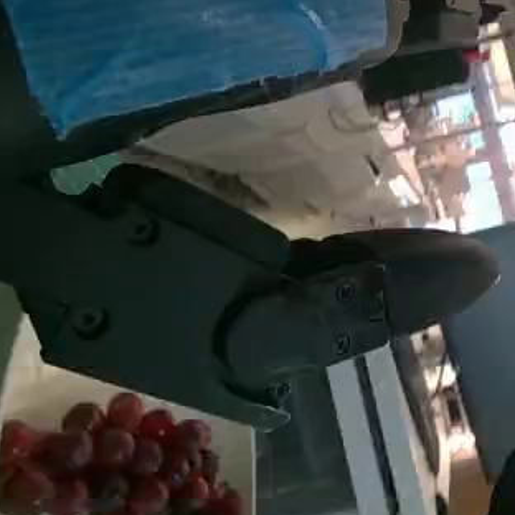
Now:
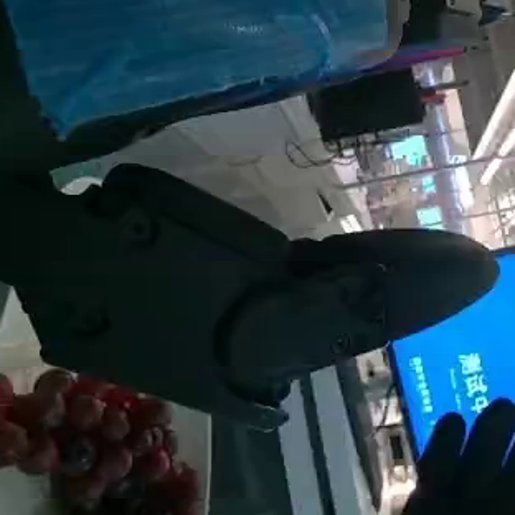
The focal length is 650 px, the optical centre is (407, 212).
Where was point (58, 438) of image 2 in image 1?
[88, 478]
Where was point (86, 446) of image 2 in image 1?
[118, 483]
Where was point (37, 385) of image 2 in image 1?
[64, 423]
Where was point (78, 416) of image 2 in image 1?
[107, 453]
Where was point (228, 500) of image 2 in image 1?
[289, 467]
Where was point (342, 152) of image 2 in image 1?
[387, 116]
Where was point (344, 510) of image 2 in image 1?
[401, 477]
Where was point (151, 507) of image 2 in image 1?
out of view
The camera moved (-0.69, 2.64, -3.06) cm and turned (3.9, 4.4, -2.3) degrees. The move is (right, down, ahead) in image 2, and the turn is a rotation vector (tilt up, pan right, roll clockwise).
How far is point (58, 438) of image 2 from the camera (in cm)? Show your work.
Same point in image 1: (88, 478)
Lens distortion: small
Corrected for the turn = (88, 478) rotated by (-3.9, -4.4, 2.3) degrees = (0, 529)
Parallax in y = 529 - 438 = 91 px
Pixels from centre = 529 - 212 = 317 px
Depth = (focal length * move down - pixels from centre * move ahead) / parallax = (650 * 2.64 - 317 * (-3.06)) / 91 = (1716 - (-970.02)) / 91 = 2686.02 / 91 = 29.5 cm
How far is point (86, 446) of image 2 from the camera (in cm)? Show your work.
Same point in image 1: (118, 483)
Lens distortion: small
Corrected for the turn = (118, 483) rotated by (-3.9, -4.4, 2.3) degrees = (33, 535)
Parallax in y = 535 - 446 = 89 px
Pixels from centre = 535 - 212 = 323 px
Depth = (focal length * move down - pixels from centre * move ahead) / parallax = (650 * 2.64 - 323 * (-3.06)) / 89 = (1716 - (-988.38)) / 89 = 2704.38 / 89 = 30.4 cm
